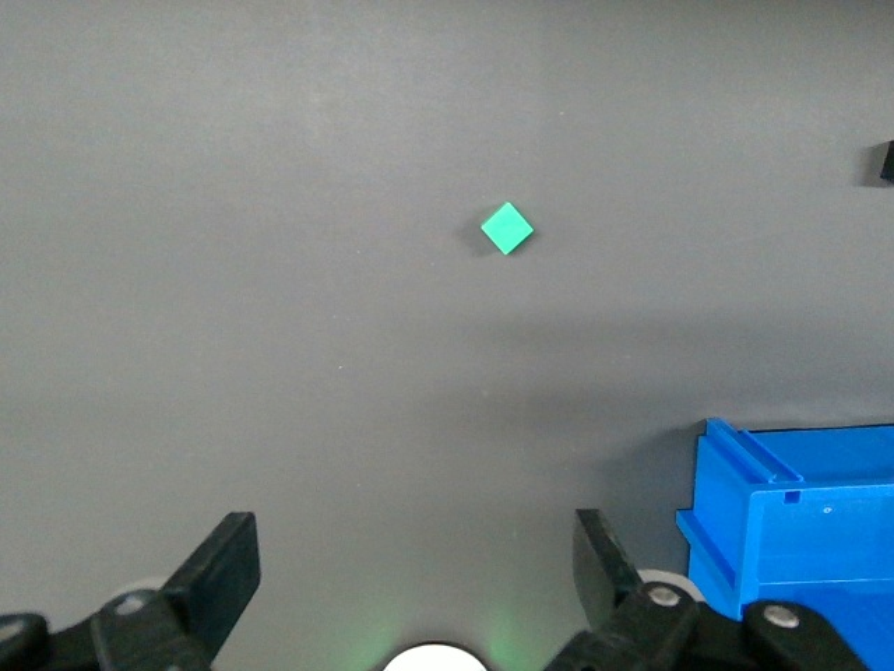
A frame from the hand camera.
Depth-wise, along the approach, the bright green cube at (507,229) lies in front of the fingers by 383 millimeters.
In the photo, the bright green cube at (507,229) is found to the right of the gripper.
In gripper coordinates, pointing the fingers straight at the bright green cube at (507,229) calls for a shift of 65 millimeters to the right and 139 millimeters up.
